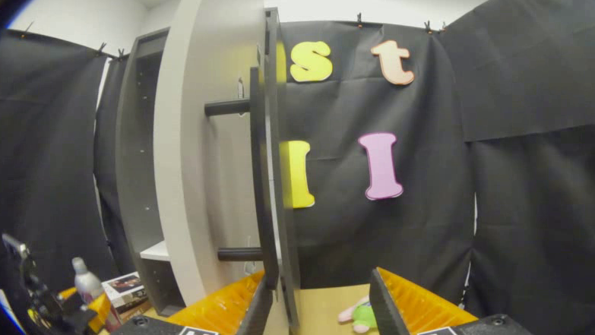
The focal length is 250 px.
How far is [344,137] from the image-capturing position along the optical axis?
3.428 ft

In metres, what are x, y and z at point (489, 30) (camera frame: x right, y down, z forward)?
(0.811, -0.713, 0.645)

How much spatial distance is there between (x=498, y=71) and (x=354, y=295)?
122.4cm

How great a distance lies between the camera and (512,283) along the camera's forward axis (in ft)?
2.148

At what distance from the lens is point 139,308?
61.1cm

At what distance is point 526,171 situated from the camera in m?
0.651

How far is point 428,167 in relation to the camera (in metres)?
0.995

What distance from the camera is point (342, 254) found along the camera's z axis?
3.404 ft

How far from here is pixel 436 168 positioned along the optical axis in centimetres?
99.1

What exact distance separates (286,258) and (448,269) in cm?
103.7

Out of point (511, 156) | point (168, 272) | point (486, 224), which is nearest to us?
point (168, 272)

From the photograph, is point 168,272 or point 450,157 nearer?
point 168,272

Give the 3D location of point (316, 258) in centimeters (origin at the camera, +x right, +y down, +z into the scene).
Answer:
(8.2, 47.5, 104.7)

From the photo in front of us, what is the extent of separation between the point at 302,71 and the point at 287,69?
71 millimetres

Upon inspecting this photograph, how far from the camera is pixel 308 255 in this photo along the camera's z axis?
41.34 inches

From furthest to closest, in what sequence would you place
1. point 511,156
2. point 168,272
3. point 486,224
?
point 486,224 → point 511,156 → point 168,272

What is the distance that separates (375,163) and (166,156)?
3.254ft

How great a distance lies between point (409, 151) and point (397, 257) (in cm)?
57.0

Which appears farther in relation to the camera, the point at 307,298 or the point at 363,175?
the point at 363,175

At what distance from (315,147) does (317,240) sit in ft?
1.538

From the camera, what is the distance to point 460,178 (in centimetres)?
97.3

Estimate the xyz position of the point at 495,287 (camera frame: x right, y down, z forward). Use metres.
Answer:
(0.958, 0.659, 0.753)
